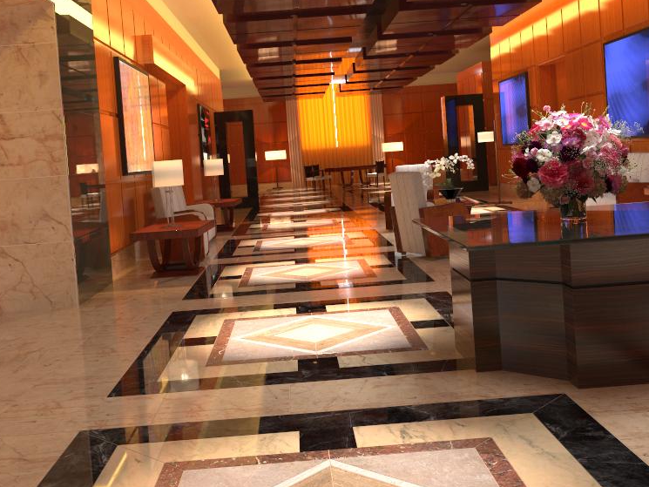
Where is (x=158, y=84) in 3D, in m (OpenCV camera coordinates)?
(-2.69, -2.57, 12.34)

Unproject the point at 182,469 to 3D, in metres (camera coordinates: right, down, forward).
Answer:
(-0.57, 0.90, 3.15)

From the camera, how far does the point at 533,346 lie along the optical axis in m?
4.05

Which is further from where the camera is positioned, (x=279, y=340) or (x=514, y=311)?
(x=279, y=340)

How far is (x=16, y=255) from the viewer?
6939mm

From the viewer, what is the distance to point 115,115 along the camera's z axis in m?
9.20

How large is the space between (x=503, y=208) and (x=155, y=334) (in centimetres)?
973

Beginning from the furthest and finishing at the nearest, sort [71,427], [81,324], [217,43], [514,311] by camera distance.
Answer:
[217,43]
[81,324]
[514,311]
[71,427]

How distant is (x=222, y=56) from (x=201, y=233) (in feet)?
46.0

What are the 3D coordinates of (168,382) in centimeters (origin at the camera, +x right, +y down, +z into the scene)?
(-87, 78, 438)

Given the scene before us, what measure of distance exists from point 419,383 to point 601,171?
4.88ft

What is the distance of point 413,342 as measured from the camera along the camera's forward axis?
4.90 meters

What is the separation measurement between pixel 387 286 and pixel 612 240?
11.5 ft

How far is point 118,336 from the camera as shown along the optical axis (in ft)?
18.5

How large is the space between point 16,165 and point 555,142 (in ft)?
16.0

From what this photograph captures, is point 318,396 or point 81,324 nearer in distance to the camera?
point 318,396

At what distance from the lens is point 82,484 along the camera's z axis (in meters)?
3.06

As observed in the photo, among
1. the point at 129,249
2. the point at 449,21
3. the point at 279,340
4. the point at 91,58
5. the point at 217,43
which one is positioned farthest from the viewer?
the point at 217,43

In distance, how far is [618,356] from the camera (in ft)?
12.5

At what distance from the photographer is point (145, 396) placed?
13.6ft

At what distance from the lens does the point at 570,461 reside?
2989 millimetres

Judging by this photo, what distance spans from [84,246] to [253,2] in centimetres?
436

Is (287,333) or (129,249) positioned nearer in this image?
(287,333)
